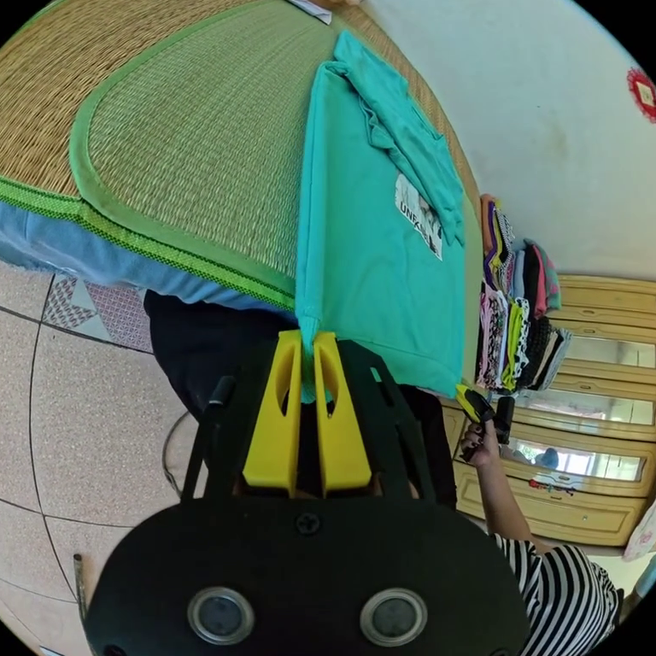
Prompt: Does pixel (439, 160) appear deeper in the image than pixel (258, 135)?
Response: yes

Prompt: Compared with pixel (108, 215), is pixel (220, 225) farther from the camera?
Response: yes

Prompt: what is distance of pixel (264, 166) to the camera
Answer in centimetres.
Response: 27.4 cm

